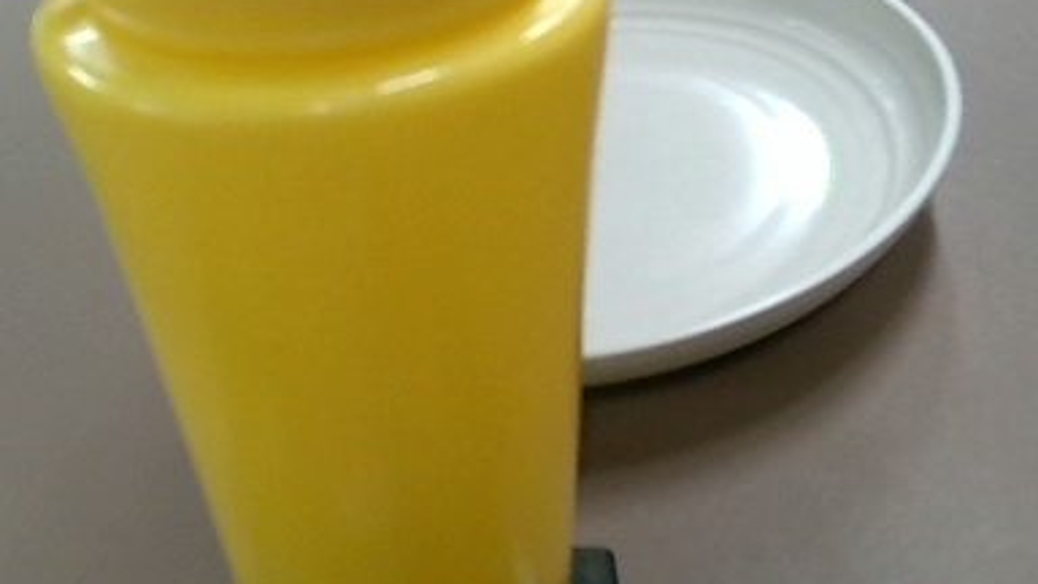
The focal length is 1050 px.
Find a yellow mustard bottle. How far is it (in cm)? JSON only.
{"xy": [317, 41], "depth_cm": 7.9}
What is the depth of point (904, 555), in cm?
18.6
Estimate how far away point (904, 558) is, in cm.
18.6
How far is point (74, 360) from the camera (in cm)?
25.1
